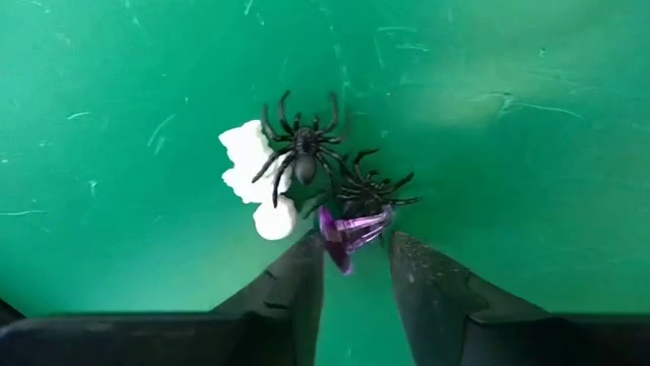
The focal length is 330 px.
- What does the arm have to do, in the gripper's frame, to bring its fingertips to the small purple trinket @ (346, 234)? Use centimeters. Reply in plain English.
- 0.4 centimetres to the left, 0.8 centimetres up and 0.9 centimetres back, gripper frame.
- In tool terms, how much left/right and up/down until the tool tip points at the black spider @ (362, 194)? Use centimeters. Answer in a sentence.
- Shift it 0.0 centimetres to the right and 1.9 centimetres up.
